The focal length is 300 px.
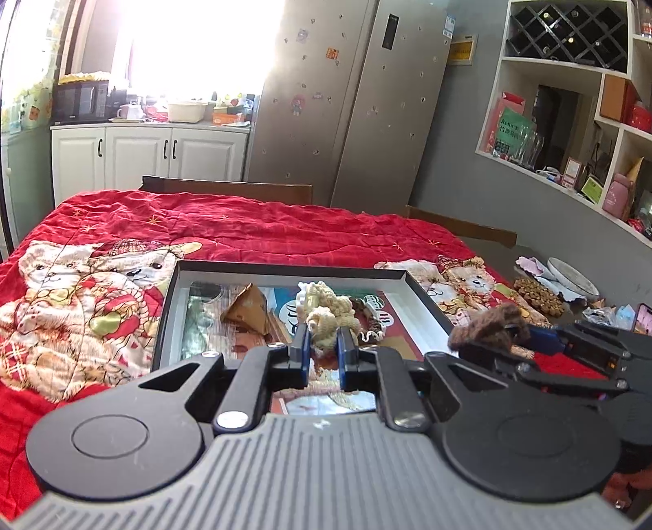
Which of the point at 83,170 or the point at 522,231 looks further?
the point at 83,170

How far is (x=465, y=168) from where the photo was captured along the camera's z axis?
1329 mm

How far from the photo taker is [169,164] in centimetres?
155.7

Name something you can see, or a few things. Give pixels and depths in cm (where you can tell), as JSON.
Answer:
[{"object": "white plate", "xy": [571, 277], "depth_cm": 66.5}, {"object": "beaded mat", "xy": [538, 296], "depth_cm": 57.0}, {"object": "phone", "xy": [644, 318]}, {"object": "brown paper wedge", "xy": [249, 312], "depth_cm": 29.8}, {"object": "shallow black-rimmed box", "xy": [285, 271], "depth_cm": 37.9}, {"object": "cream fluffy hair tie", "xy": [326, 314]}]

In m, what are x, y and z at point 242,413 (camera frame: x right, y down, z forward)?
(-0.018, 0.035, 0.061)

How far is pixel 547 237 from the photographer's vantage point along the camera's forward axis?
894 mm

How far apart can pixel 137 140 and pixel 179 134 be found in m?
0.268

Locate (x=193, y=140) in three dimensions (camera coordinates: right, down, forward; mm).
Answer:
(-744, -679, 1538)

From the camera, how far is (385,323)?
0.366 meters

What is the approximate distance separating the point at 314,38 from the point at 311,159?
606 mm

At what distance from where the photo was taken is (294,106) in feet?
4.171

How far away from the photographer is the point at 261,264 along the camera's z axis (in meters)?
0.367

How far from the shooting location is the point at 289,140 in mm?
1348

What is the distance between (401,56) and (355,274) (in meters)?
1.369

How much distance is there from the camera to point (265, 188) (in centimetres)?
77.9

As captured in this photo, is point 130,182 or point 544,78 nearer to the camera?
point 544,78

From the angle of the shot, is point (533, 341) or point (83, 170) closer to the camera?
point (533, 341)

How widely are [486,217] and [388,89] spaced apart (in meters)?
0.779
